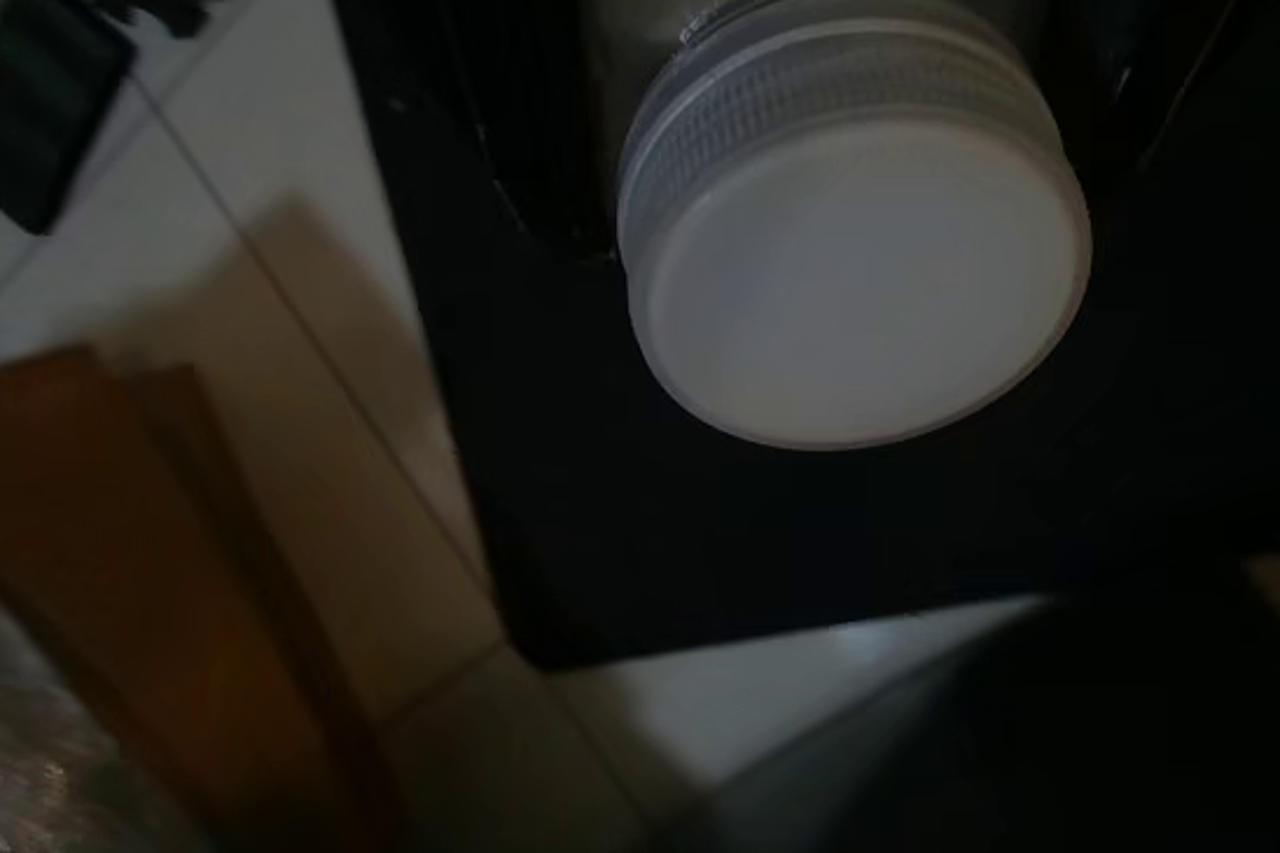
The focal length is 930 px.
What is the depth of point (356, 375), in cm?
84.2
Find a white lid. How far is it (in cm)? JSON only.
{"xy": [853, 230], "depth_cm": 6.5}
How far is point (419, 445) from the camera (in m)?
0.831
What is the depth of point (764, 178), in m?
0.062
